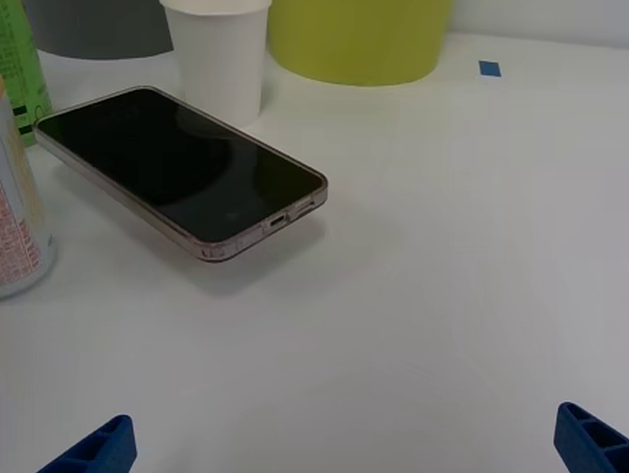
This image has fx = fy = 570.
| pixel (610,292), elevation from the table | 0.00 m. |
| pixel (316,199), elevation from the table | 0.03 m. |
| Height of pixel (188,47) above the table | 0.06 m. |
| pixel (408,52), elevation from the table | 0.03 m. |
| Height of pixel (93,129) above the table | 0.04 m. |
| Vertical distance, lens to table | 0.19 m. |
